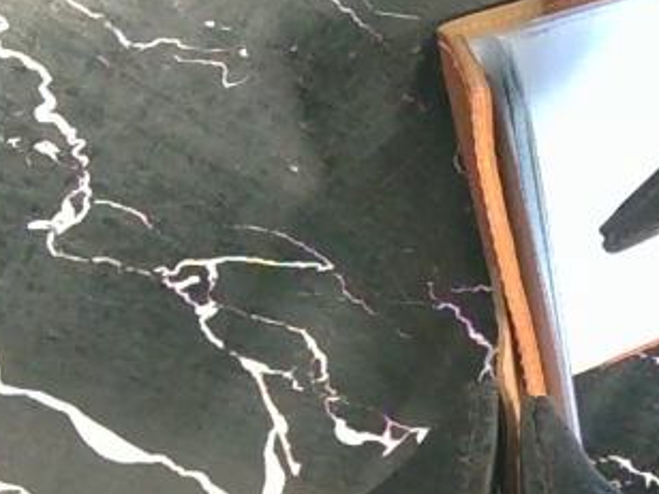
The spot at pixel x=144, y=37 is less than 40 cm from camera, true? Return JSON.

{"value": true}

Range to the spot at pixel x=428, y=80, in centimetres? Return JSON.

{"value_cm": 23.1}

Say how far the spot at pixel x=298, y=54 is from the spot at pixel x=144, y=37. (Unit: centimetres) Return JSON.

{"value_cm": 3.4}

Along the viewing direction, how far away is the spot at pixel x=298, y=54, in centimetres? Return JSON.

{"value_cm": 22.6}

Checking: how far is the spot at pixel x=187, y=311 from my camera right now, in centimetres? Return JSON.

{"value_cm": 23.8}

